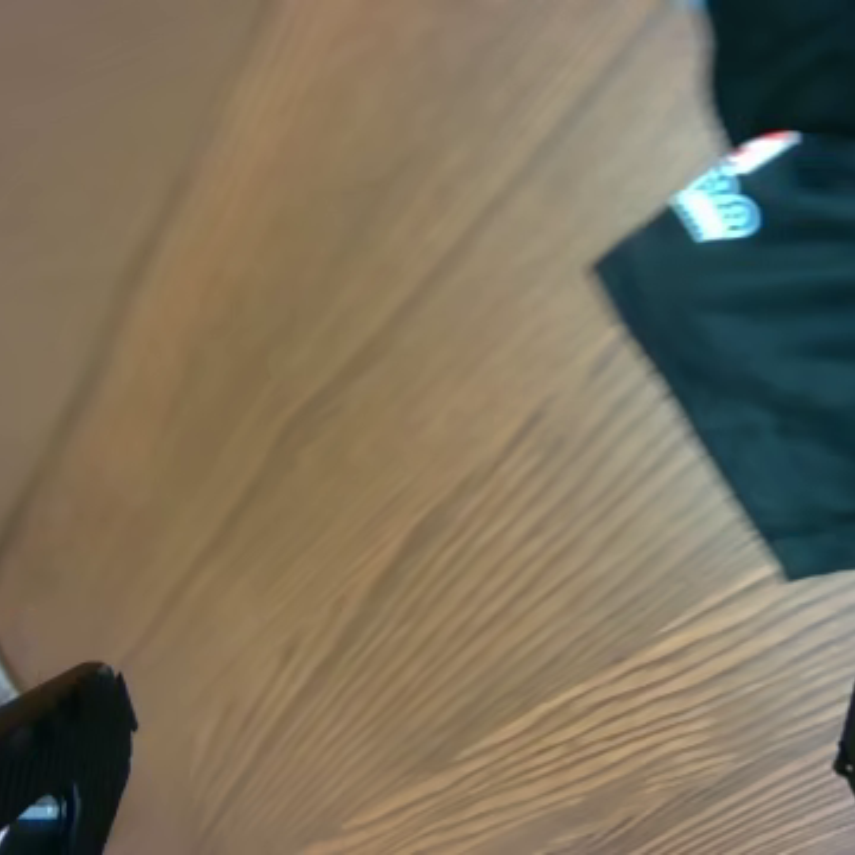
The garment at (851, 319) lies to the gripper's right.
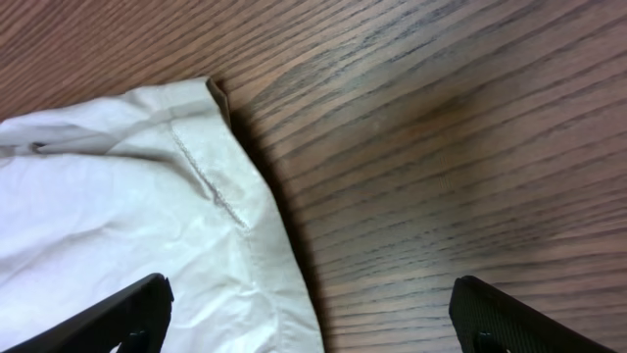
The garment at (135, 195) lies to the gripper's left.
